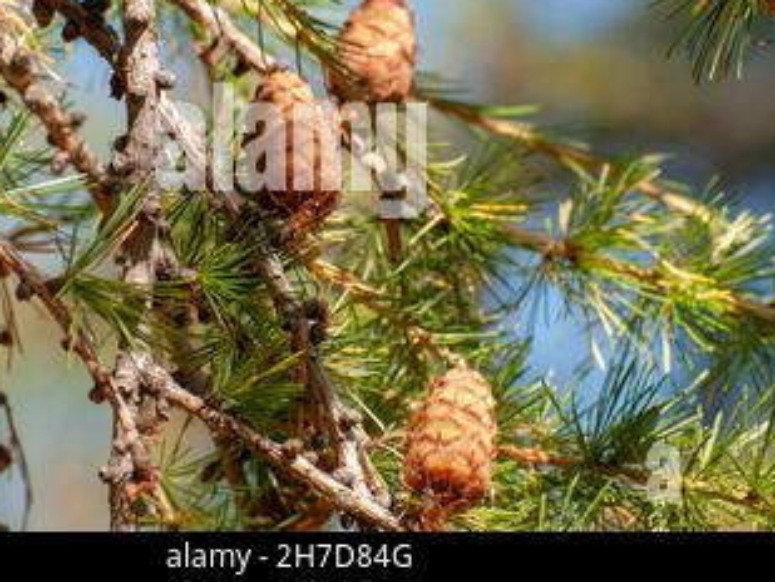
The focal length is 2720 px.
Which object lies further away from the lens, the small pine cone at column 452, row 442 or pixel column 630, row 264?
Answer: Pixel column 630, row 264, it's more distant.
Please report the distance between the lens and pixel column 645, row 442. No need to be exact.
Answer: About 58cm from the camera.
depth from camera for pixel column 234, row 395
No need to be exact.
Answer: It's roughly 52cm from the lens.
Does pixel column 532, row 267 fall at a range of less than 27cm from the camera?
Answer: no
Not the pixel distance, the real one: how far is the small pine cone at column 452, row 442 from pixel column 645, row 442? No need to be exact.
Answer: Close to 7cm.
